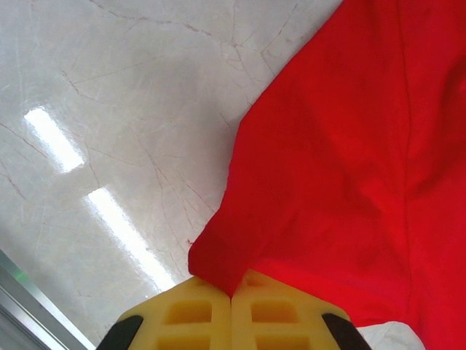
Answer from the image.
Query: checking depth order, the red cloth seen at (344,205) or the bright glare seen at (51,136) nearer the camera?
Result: The bright glare.
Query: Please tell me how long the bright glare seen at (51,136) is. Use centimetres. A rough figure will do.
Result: ~3 centimetres.
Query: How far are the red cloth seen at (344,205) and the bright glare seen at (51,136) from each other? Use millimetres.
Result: ~155 millimetres.
